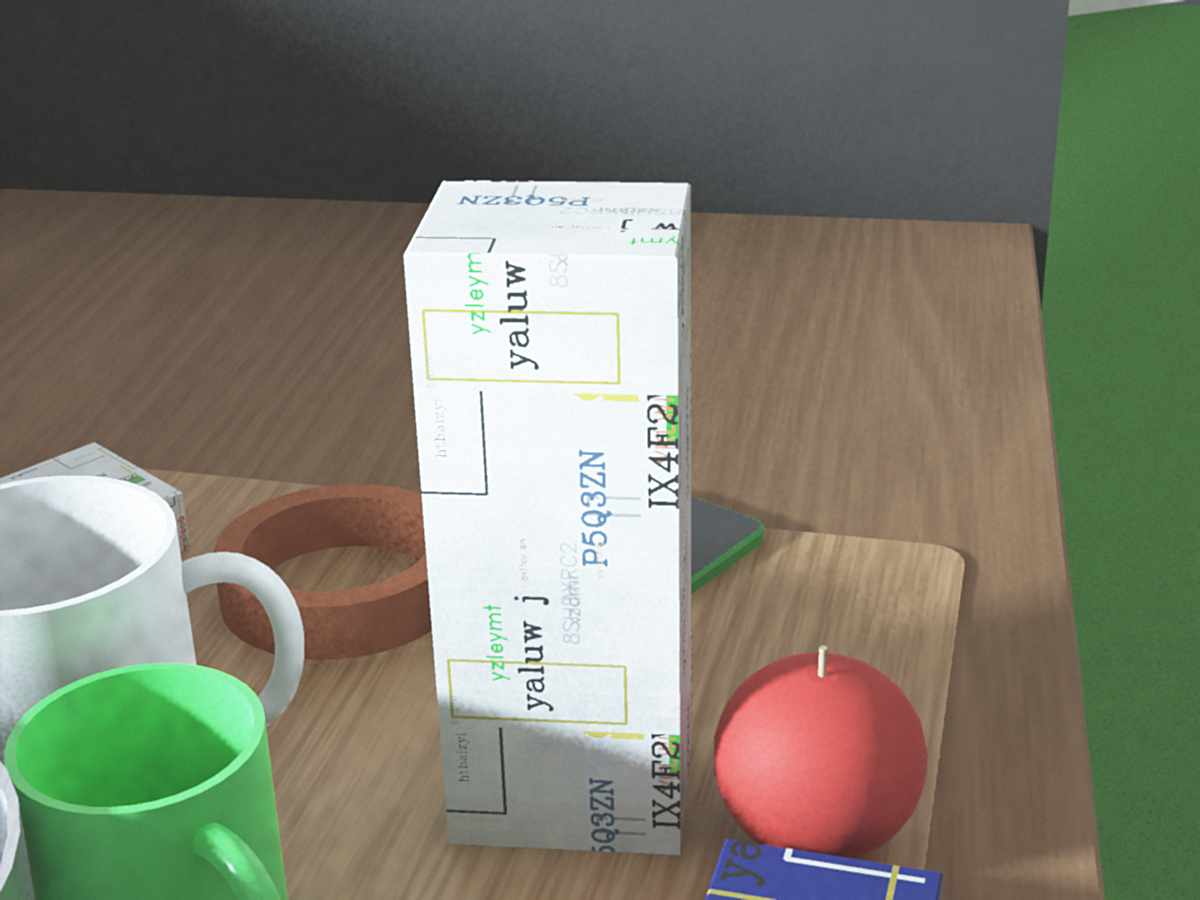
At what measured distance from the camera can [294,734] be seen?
0.687 metres

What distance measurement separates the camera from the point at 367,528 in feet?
2.635

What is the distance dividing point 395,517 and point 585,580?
9.22 inches

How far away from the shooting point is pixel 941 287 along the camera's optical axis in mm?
1056

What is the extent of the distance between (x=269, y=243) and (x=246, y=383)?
0.201 metres

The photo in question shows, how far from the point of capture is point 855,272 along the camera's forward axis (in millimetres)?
1079

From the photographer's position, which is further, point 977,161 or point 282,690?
point 977,161

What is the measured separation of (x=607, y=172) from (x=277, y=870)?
684mm

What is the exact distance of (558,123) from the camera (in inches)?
45.71

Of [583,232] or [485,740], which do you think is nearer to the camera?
[583,232]

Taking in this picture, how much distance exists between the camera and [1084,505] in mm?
2497

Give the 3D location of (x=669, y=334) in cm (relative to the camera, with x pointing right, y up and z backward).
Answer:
(2.0, 3.3, -53.6)

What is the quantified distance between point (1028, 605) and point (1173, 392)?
7.058 feet

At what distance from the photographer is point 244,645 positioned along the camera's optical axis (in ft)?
2.430

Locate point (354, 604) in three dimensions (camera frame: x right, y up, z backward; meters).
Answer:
(-0.094, -0.059, -0.721)

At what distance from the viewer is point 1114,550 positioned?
2.391 meters

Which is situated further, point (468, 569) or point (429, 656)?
point (429, 656)
